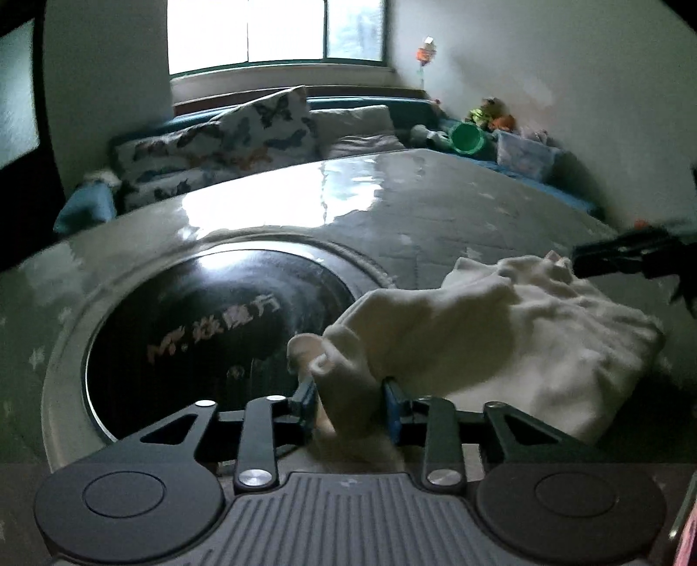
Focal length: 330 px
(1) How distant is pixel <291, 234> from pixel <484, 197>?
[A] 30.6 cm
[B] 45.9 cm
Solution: A
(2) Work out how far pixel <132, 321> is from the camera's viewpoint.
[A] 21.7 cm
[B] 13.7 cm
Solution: A
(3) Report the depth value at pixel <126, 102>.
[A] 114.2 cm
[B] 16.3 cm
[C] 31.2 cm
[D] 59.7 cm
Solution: A
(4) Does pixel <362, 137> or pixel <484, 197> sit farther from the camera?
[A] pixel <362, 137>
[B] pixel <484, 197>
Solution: A
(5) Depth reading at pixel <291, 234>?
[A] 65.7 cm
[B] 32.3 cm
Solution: B
